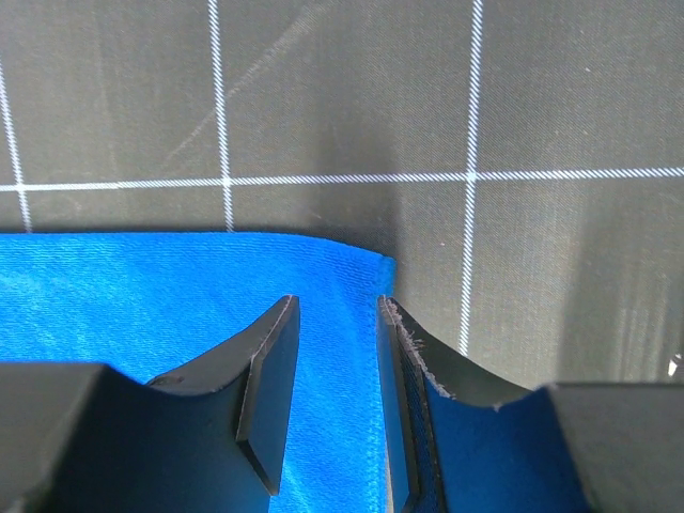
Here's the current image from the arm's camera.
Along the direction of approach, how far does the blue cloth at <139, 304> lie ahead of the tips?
Estimated 2.8 cm.

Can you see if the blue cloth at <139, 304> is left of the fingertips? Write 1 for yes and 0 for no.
1

